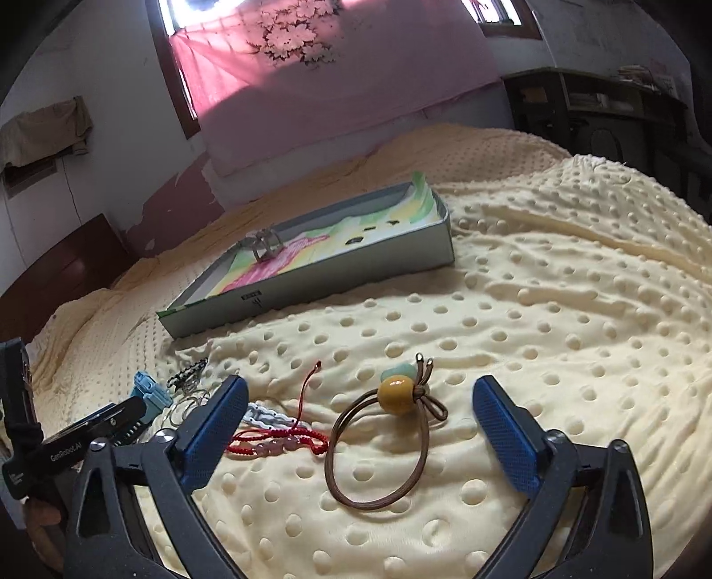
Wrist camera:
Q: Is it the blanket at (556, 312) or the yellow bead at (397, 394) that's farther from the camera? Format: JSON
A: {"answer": "blanket"}
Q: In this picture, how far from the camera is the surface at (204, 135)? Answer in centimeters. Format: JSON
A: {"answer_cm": 98}
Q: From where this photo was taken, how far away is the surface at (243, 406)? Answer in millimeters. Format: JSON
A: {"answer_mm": 105}
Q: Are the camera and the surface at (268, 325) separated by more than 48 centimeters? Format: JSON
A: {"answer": false}
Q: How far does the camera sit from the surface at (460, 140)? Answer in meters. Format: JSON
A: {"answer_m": 0.58}
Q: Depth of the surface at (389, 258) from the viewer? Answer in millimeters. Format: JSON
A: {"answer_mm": 209}
